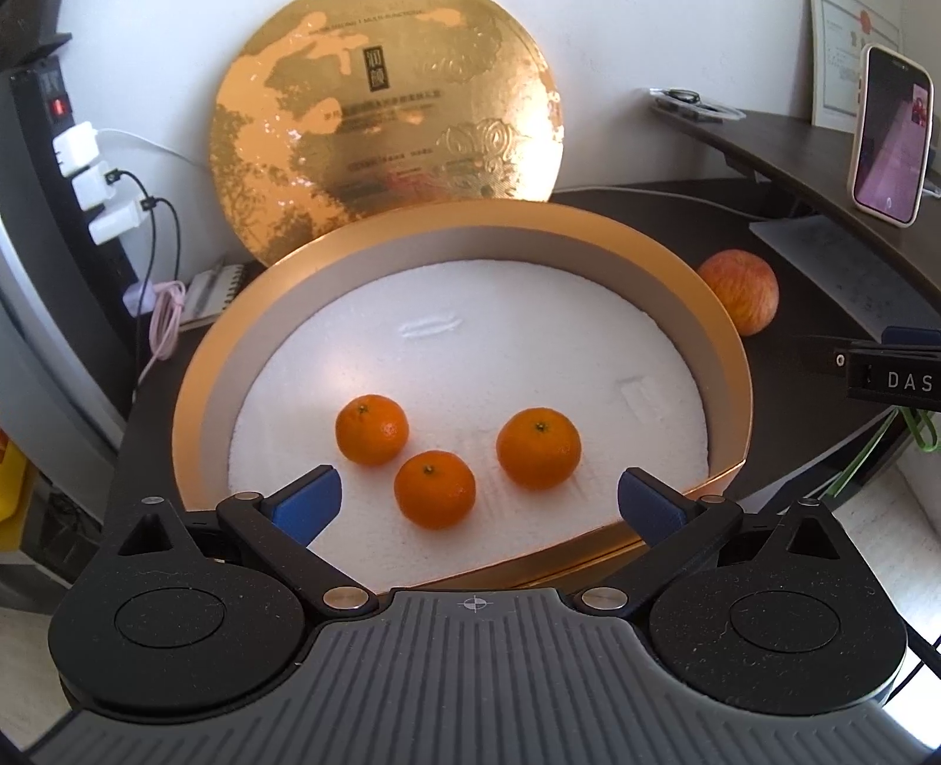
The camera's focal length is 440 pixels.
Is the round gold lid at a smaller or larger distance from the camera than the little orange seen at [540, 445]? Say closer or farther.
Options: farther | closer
farther
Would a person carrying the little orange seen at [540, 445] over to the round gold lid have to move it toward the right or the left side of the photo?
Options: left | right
left
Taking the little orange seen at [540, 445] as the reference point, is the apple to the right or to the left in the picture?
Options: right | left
right
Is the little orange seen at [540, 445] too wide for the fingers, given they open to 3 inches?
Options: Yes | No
No
